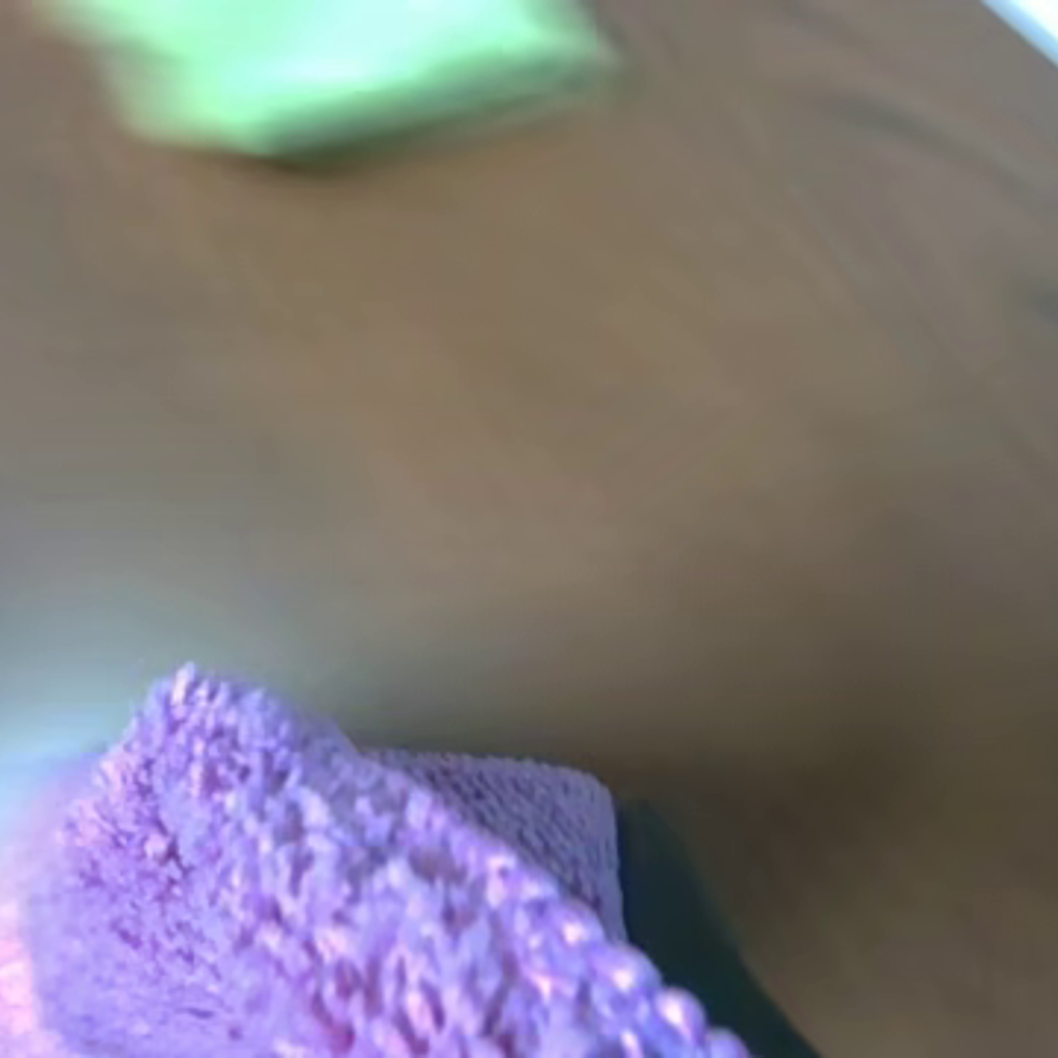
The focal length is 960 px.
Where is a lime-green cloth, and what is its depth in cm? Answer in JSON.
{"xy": [286, 77], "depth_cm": 32.3}
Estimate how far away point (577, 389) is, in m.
0.33
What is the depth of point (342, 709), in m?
0.29
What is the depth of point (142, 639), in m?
0.29
